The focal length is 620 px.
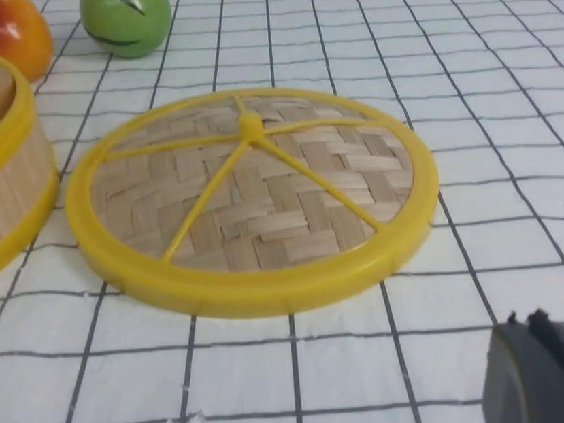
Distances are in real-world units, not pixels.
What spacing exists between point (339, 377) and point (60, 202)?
0.22 meters

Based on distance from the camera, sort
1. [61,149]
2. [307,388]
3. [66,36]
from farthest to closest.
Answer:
[66,36]
[61,149]
[307,388]

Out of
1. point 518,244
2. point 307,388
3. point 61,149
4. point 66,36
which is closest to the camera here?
point 307,388

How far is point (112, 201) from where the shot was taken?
0.36 m

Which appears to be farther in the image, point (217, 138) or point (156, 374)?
point (217, 138)

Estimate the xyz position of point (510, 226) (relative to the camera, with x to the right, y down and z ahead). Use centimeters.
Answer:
(13.0, 0.9, 35.3)

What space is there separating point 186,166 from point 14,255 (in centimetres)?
11.2

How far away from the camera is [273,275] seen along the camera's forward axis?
306 mm

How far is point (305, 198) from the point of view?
0.34 m

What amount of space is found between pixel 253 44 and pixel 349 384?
38.9 cm

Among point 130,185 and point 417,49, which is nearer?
point 130,185

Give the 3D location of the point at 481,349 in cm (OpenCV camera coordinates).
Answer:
(3.4, 2.4, 10.7)

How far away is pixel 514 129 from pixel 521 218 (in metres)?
0.10

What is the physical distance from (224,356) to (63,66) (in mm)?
383

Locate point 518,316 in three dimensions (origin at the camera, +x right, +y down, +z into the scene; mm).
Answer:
(114, 51, 301)

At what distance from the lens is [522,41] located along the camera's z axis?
1.792 ft

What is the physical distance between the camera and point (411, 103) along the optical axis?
47.2 cm

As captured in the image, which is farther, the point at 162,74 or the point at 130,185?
the point at 162,74

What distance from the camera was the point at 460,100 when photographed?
471 mm

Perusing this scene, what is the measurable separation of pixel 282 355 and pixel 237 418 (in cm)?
3.9

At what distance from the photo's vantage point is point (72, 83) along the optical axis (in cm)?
54.1

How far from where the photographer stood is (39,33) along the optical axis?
1.706ft

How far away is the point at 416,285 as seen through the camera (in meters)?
0.32
